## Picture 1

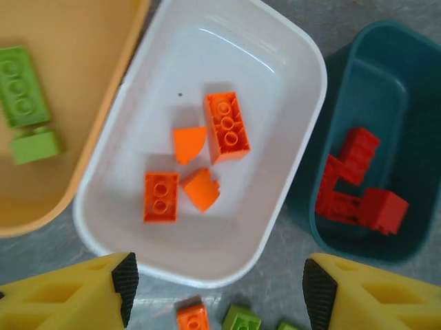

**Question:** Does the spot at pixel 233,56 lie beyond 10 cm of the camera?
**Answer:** Yes

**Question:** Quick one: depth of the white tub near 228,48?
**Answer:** Its depth is about 28.5 cm.

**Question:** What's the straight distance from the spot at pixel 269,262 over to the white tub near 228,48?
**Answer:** I get 24.8 cm.

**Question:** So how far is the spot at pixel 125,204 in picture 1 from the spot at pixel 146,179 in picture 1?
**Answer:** My estimate is 3.8 cm.

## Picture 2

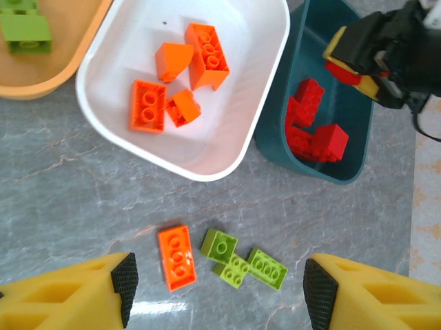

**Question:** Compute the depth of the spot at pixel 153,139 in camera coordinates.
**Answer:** About 28.9 cm.

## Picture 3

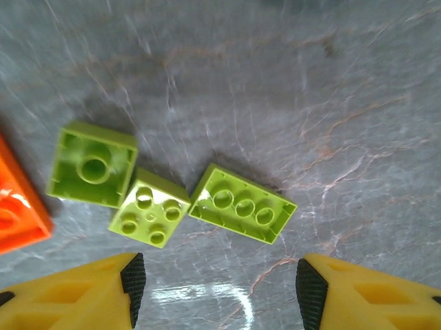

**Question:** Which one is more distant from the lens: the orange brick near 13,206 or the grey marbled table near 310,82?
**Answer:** That's the grey marbled table.

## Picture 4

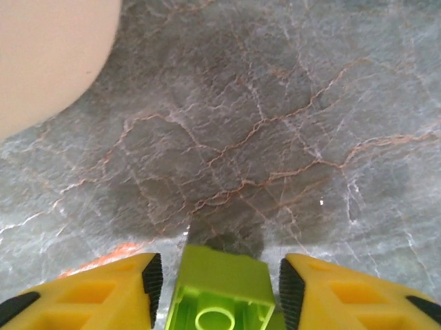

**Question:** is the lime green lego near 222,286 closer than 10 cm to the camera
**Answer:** Yes

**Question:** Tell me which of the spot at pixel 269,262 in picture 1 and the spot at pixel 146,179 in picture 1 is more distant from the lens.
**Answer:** Farther: the spot at pixel 269,262 in picture 1

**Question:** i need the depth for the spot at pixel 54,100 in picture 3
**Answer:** 12.6 cm.

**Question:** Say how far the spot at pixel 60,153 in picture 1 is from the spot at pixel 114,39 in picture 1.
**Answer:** About 11.7 cm apart.

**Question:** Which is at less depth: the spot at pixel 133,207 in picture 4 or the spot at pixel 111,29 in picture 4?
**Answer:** That's the spot at pixel 111,29 in picture 4.

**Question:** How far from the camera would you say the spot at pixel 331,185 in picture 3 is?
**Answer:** The spot at pixel 331,185 in picture 3 sits about 19.2 cm away.

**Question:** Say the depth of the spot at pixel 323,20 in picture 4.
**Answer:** The spot at pixel 323,20 in picture 4 sits about 7.6 cm away.

